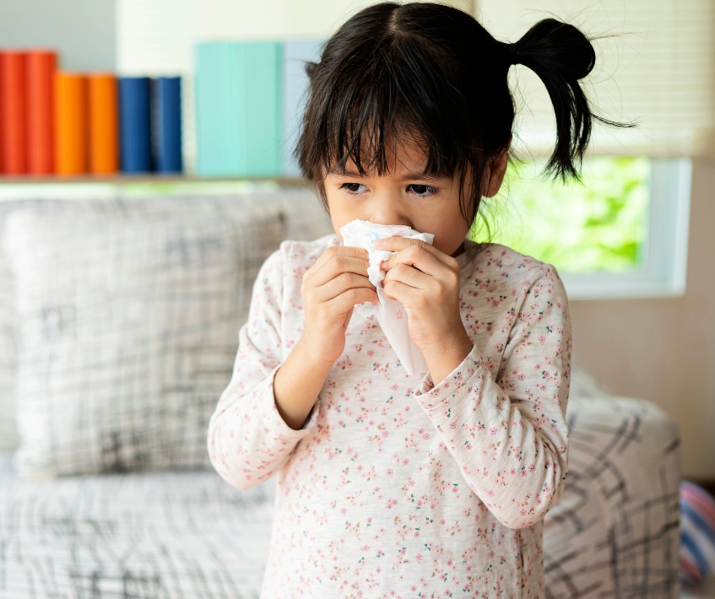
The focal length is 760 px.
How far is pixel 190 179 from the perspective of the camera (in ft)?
6.46

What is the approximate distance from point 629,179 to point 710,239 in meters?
0.31

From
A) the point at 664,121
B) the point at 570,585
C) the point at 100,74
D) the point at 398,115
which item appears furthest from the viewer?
the point at 664,121

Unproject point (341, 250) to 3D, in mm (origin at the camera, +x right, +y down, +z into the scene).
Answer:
(-16, -50, 762)

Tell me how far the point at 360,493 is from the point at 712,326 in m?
1.95

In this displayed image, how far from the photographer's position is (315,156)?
0.81 meters

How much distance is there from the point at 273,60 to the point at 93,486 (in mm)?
1111

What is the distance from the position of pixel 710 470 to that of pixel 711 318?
19.6 inches

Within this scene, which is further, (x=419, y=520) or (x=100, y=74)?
(x=100, y=74)

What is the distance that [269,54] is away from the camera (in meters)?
1.91

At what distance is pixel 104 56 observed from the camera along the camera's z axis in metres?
2.13

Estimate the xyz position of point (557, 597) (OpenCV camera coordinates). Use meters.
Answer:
(0.31, 0.47, 1.19)

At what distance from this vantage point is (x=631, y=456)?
1.27 meters

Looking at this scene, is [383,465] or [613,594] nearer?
[383,465]

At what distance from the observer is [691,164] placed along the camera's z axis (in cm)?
232

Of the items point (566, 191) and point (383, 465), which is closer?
point (383, 465)

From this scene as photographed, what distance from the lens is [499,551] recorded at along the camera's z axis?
2.73 ft

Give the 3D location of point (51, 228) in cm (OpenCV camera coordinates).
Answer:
(-60, -14, 149)

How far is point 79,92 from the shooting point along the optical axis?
73.3 inches

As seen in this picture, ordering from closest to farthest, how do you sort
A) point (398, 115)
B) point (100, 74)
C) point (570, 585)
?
point (398, 115), point (570, 585), point (100, 74)

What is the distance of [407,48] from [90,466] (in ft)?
3.43

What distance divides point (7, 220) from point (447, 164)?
118cm

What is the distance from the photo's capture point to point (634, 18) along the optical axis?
2.19 m
